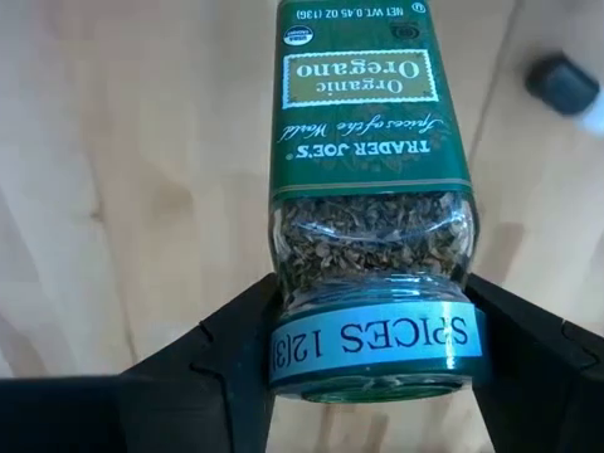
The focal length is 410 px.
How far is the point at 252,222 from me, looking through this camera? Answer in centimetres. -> approx. 21.3 cm
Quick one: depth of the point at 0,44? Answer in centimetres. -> approx. 16.9 cm
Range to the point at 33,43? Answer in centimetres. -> approx. 16.8 cm
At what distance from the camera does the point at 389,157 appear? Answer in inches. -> approx. 3.2 in
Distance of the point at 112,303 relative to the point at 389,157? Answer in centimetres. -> approx. 22.0 cm
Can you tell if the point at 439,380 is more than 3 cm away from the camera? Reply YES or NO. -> YES
